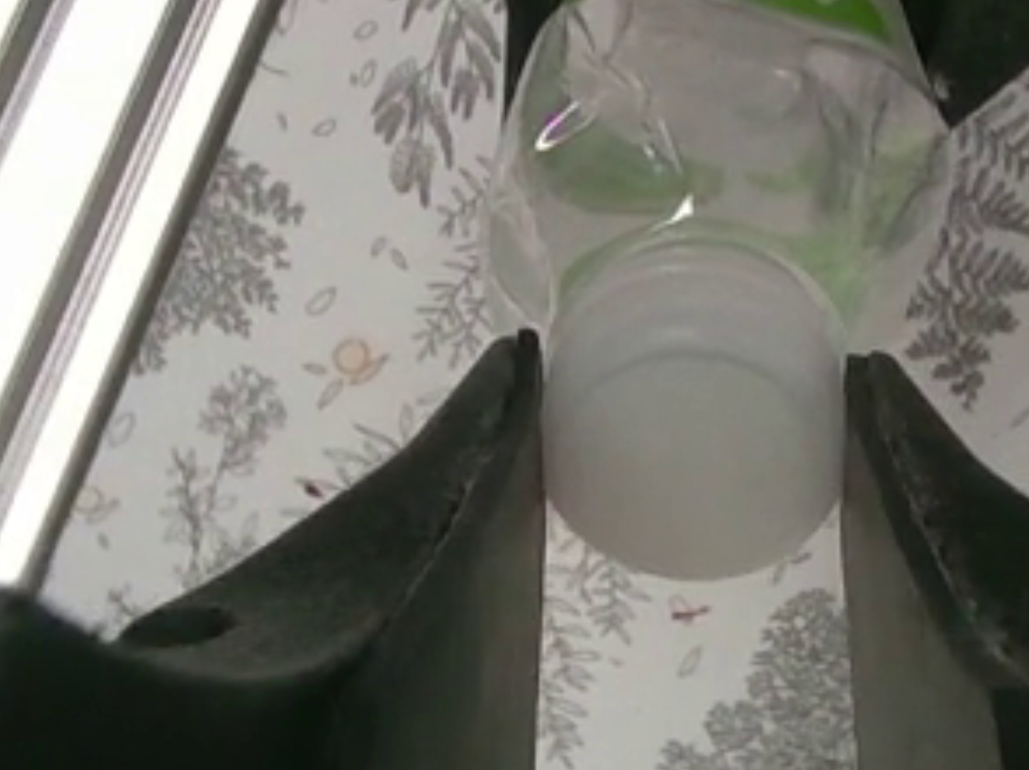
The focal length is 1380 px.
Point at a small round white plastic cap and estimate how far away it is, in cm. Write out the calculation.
Location: (694, 411)
Endpoints: (693, 243), (693, 579)
Size in the image = 579 − 243 = 336 px
Physical size ≈ 3.5 cm
Distance = focal length × physical size ÷ size in the image = 1380 × 3.5 ÷ 336 = 14.4 cm
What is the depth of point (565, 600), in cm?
31.7
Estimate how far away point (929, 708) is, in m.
0.091
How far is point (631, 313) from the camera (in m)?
0.140
